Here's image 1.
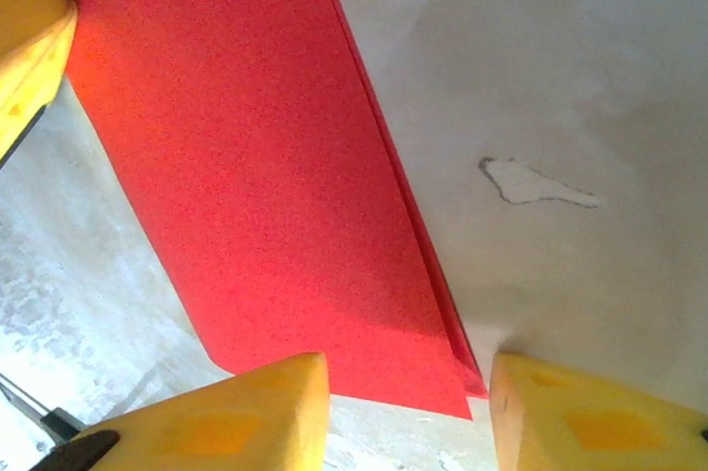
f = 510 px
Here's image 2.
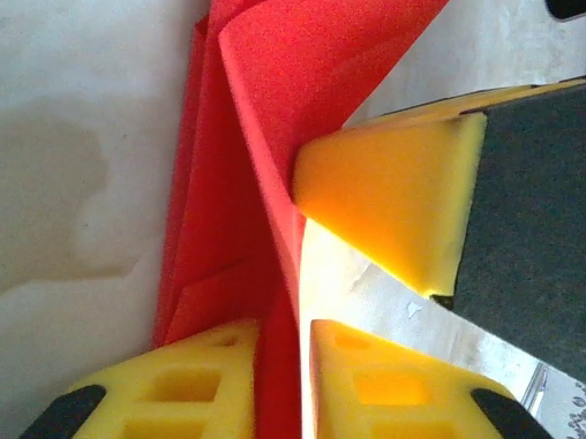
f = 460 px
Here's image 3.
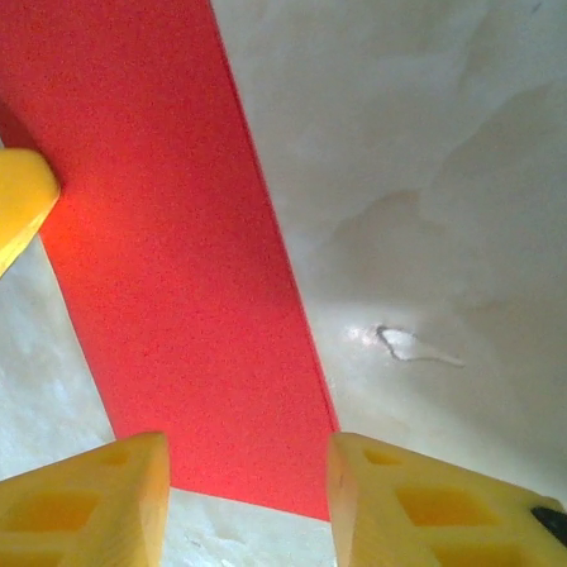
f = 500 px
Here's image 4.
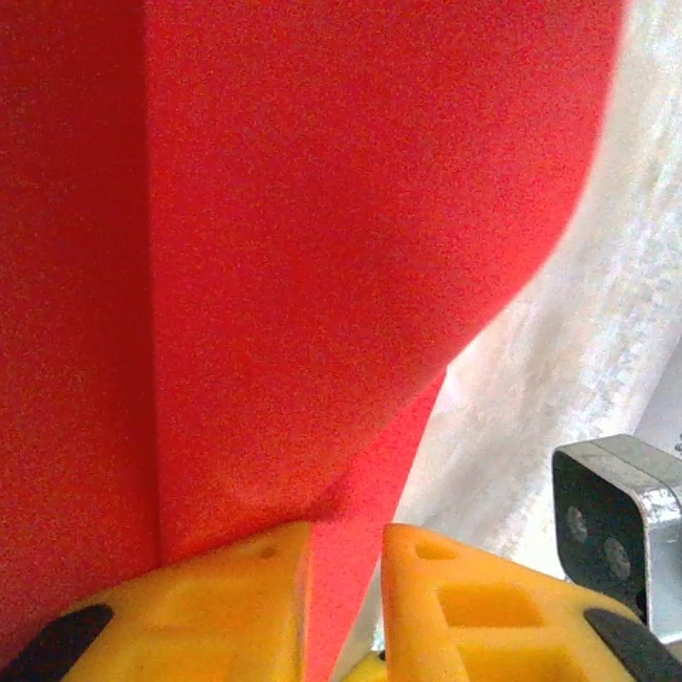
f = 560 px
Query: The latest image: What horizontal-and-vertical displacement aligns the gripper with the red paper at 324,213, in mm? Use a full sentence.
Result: Pointing the fingers straight at the red paper at 324,213 calls for a shift of 3 mm to the left and 56 mm up.
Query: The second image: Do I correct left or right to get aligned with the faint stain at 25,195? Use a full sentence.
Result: To center on the faint stain at 25,195, the arm must translate left.
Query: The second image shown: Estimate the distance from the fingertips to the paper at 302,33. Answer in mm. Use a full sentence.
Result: The separation between the fingertips and the paper at 302,33 measures 62 mm.
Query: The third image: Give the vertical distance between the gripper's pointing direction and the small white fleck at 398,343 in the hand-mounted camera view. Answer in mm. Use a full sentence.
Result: In the tool frame, the small white fleck at 398,343's up/down displacement from the approach line is 16 mm up.
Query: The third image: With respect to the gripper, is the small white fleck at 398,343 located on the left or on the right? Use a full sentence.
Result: Measured against the claw, the small white fleck at 398,343 lies right.
